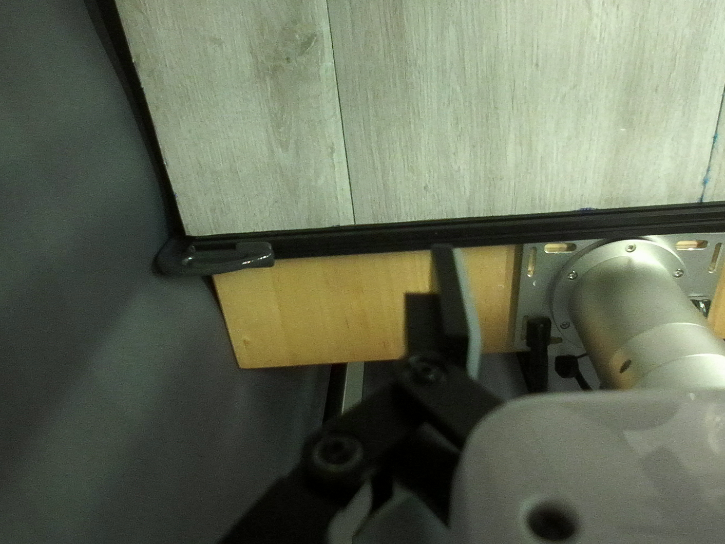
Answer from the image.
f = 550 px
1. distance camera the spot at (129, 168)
46.2 centimeters.
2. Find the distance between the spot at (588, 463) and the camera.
7.0 centimeters.
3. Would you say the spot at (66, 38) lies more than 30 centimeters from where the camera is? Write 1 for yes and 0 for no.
1
